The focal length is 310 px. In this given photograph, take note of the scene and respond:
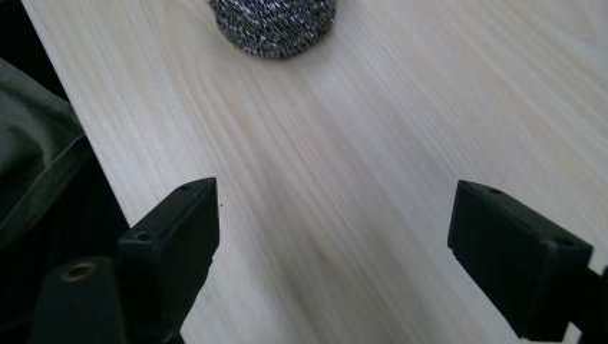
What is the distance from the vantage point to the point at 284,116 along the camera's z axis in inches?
5.97

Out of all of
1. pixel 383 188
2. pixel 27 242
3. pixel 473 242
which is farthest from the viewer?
pixel 27 242

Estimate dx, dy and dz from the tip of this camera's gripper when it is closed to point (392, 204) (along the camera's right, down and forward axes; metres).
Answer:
(0.031, 0.006, 0.028)

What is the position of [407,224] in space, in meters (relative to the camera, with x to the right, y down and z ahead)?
(0.047, 0.023, 0.138)

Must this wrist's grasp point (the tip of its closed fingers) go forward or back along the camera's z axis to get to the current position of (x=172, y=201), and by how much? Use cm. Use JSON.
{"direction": "back", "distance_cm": 3.3}

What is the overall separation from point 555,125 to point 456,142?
0.047 metres

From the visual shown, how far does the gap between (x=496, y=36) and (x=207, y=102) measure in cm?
15.0

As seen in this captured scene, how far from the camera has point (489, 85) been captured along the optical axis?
0.493ft

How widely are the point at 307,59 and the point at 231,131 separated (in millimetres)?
53

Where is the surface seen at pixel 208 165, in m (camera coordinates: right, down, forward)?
(-0.045, -0.003, 0.148)

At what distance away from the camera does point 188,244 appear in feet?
0.246

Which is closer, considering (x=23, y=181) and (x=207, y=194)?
(x=207, y=194)

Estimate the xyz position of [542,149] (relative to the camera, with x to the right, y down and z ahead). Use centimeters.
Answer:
(11.0, -1.1, 14.2)

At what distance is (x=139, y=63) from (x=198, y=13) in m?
0.041

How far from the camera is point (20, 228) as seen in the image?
9.18 inches

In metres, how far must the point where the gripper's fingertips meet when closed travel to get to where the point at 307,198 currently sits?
0.031

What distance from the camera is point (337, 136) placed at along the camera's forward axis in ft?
0.486

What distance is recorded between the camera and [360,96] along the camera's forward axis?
0.499 ft

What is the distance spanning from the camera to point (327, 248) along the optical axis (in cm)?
13.7

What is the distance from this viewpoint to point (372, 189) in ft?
0.466

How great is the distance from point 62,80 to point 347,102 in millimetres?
148

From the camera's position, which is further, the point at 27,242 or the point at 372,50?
the point at 27,242

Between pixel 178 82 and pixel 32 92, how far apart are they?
19.3 centimetres

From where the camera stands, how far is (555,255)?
6.2 centimetres

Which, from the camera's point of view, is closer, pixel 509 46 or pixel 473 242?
pixel 473 242

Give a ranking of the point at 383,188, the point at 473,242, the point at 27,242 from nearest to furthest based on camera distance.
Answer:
the point at 473,242, the point at 383,188, the point at 27,242

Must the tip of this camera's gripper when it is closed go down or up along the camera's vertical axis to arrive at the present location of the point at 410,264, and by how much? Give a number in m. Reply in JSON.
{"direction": "down", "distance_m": 0.031}
